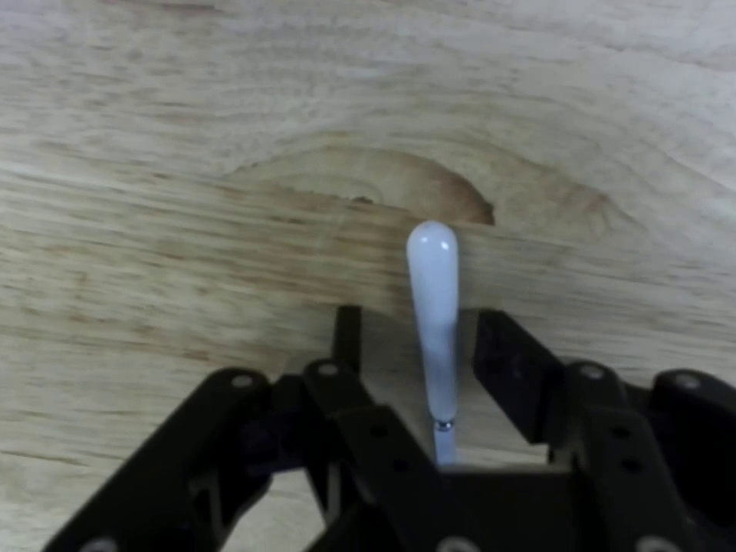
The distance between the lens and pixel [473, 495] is 0.09 m.
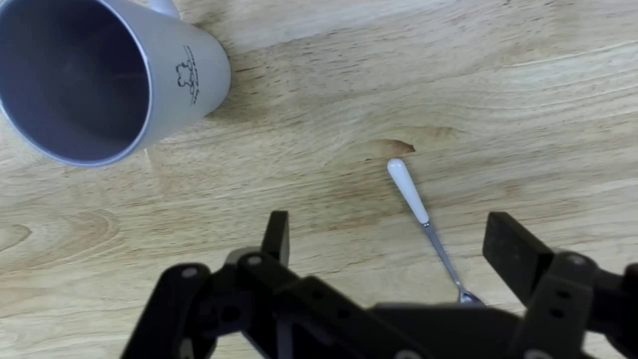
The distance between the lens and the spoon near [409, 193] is 0.29 m.
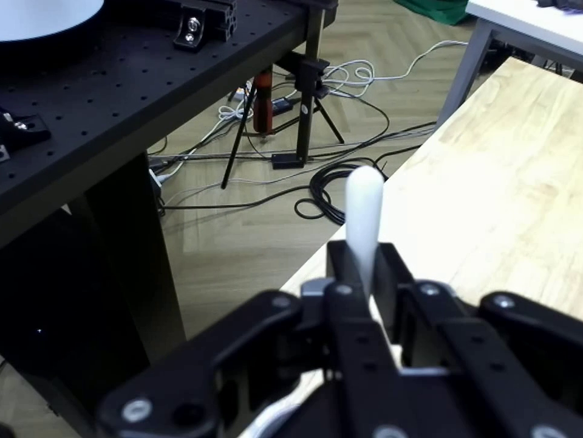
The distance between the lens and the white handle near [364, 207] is 0.16 m.
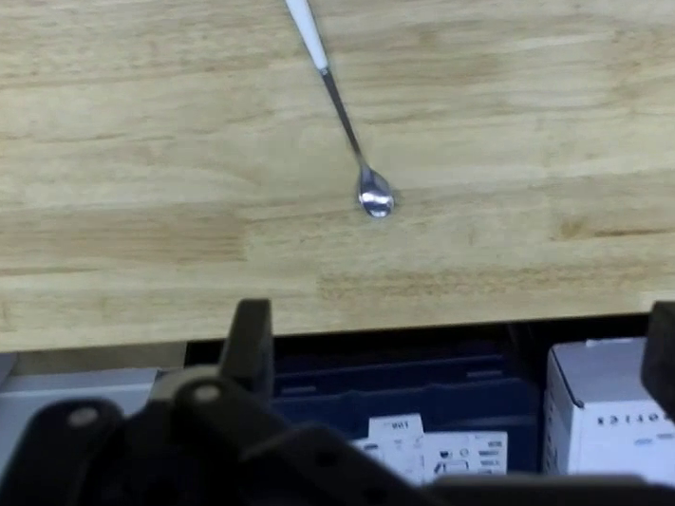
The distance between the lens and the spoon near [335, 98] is 0.48 m.
